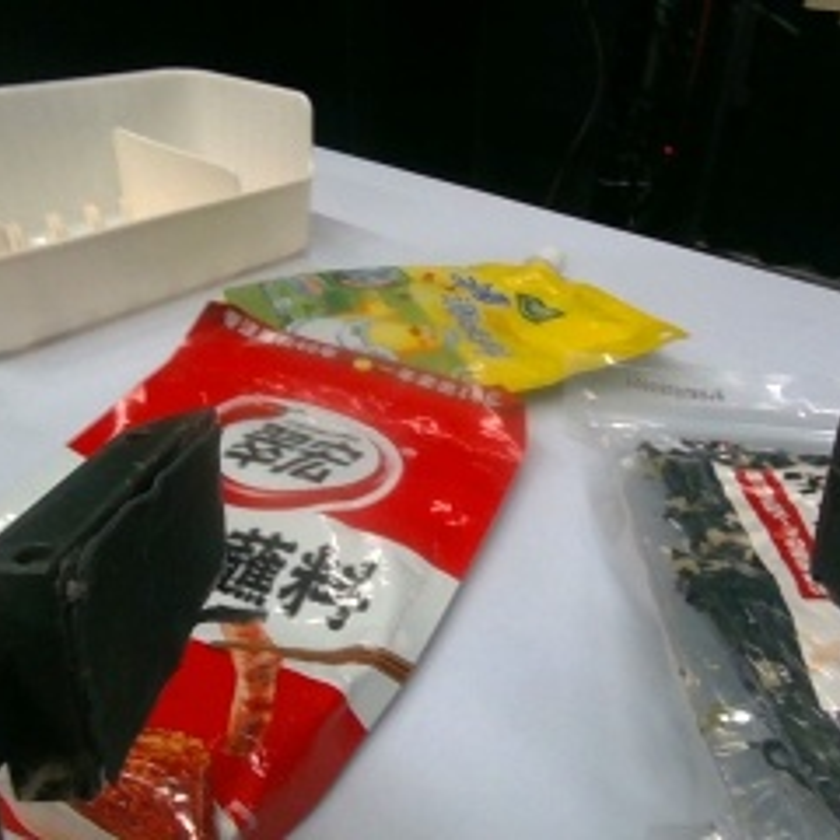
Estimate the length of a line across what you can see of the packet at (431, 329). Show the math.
Real size ≈ 17.6 cm
Opposite edges: (297, 335), (661, 319)
Size in the image = sqrt((661 - 297)^2 + (335 - 319)^2) = 364 px
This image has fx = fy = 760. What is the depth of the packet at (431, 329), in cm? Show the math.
Depth = focal length * real size / size in the image = 760 * 17.6 / 364 = 36.7 cm
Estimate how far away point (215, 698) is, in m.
0.188
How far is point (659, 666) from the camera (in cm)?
22.2
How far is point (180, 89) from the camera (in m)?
0.497
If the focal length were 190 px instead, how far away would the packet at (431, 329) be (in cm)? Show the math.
Depth = focal length * real size / size in the image = 190 * 17.6 / 364 = 9.2 cm
